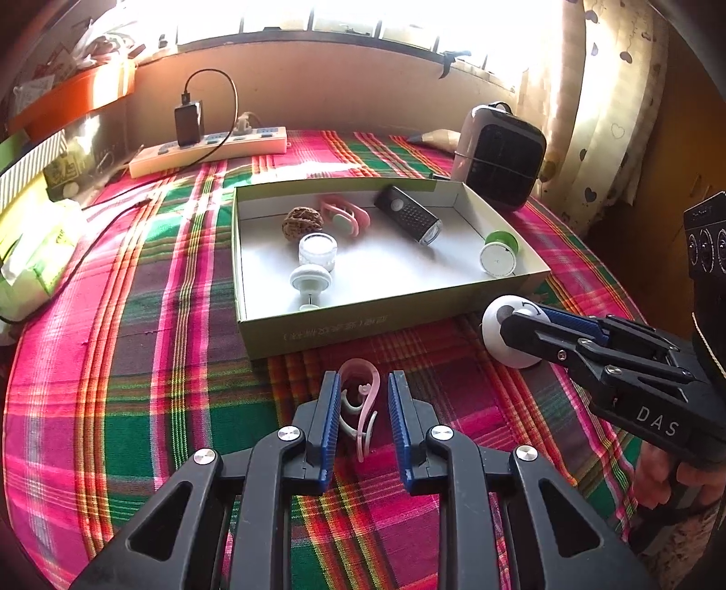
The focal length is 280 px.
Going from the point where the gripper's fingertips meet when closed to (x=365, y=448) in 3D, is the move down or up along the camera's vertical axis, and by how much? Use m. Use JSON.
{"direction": "down", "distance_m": 0.032}

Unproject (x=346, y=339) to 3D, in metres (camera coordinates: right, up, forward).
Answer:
(-0.009, -0.018, 0.162)

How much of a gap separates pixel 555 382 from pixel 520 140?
27.6 cm

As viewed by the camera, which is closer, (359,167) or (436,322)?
(436,322)

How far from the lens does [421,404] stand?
0.305 feet

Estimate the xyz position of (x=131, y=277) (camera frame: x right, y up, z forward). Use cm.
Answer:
(-18.8, 2.5, 16.8)

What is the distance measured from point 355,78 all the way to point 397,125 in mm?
152

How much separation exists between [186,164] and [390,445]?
0.42m

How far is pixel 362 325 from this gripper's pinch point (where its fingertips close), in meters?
0.04

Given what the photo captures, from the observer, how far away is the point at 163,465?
0.325 ft

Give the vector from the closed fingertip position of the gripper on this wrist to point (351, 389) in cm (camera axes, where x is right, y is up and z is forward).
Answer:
(-0.6, -0.8, 1.4)

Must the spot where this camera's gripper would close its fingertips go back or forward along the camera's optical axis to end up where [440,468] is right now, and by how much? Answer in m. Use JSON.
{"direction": "back", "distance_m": 0.063}

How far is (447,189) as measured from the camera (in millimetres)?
281

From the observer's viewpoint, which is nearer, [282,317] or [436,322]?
[282,317]

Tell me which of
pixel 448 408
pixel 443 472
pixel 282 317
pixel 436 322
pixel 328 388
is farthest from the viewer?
pixel 436 322

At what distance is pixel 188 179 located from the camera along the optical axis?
28.0 centimetres

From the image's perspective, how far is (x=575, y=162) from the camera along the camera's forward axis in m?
0.58

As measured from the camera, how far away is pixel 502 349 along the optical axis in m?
0.14

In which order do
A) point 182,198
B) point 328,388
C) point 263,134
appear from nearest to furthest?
point 328,388
point 182,198
point 263,134

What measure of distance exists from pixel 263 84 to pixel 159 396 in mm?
570

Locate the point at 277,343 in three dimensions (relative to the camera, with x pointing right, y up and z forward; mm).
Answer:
(-45, -18, 141)

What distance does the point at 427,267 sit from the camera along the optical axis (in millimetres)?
223

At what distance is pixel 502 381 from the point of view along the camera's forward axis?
166 mm

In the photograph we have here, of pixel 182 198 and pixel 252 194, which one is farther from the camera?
pixel 182 198

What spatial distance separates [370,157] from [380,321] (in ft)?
1.07

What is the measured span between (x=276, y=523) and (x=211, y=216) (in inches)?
10.18

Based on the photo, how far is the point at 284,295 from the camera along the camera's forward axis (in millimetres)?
179
